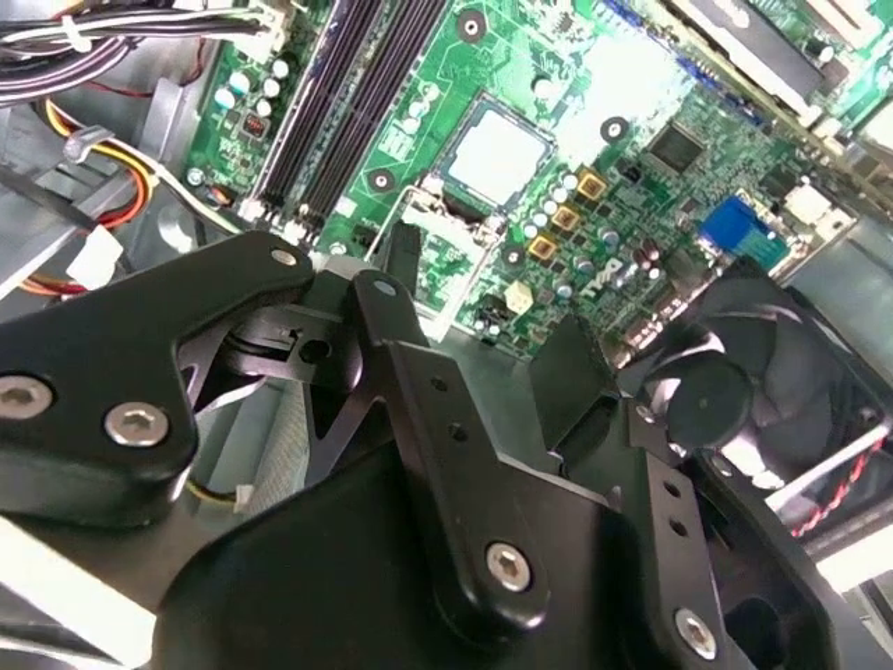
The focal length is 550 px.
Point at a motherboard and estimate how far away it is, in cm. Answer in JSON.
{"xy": [581, 154], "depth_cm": 24.8}
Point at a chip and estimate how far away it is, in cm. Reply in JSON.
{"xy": [674, 147], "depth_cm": 24.5}
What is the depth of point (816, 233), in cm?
23.7
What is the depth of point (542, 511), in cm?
8.4
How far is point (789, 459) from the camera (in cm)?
17.3
